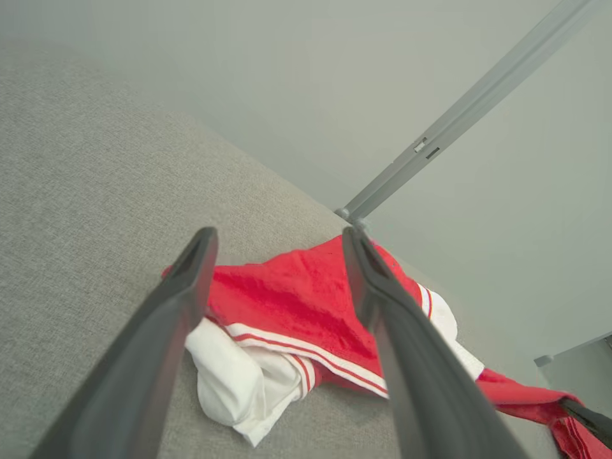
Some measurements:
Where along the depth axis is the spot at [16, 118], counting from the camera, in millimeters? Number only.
231

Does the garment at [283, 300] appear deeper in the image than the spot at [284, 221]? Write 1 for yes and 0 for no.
0

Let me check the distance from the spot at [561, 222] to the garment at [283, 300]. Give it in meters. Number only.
0.917

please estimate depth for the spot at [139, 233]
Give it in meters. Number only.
0.238

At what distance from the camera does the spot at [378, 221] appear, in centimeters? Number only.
88.1

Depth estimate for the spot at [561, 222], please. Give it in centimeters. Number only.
85.7

